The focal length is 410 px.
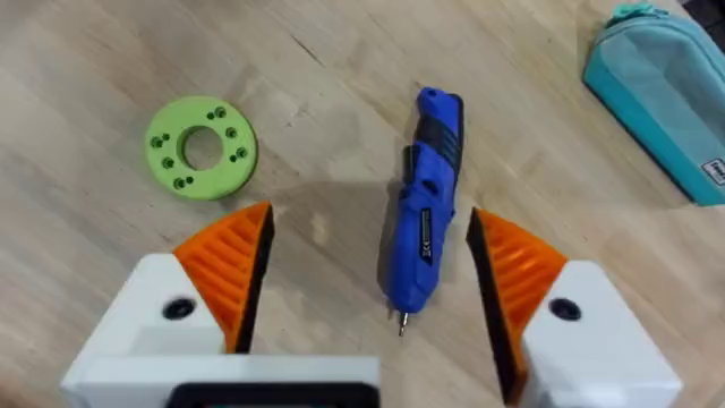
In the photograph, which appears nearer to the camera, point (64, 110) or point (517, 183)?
point (64, 110)

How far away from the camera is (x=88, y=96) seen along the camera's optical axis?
330 millimetres

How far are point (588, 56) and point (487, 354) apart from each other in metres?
0.302

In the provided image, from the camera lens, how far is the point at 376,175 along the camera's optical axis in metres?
0.369

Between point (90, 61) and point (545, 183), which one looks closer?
point (90, 61)

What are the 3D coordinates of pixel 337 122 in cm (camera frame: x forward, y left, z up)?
(36.5, 2.7, 6.6)

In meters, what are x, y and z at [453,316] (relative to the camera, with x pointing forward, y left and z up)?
(0.378, -0.079, -0.108)

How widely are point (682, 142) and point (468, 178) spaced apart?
0.191m

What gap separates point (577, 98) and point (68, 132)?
1.471ft

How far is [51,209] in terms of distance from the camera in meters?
0.323

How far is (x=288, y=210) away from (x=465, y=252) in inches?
6.47

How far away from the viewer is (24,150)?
0.321 m

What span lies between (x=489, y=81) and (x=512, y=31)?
5.4 centimetres

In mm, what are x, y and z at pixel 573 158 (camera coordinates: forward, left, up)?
(401, -200, 39)

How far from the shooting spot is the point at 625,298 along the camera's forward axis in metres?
0.406

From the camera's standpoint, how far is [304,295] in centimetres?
35.5

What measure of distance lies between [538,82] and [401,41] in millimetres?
138

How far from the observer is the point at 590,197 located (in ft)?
1.321

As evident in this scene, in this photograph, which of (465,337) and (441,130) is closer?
(441,130)

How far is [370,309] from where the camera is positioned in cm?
36.4

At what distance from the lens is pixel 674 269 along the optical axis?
416mm
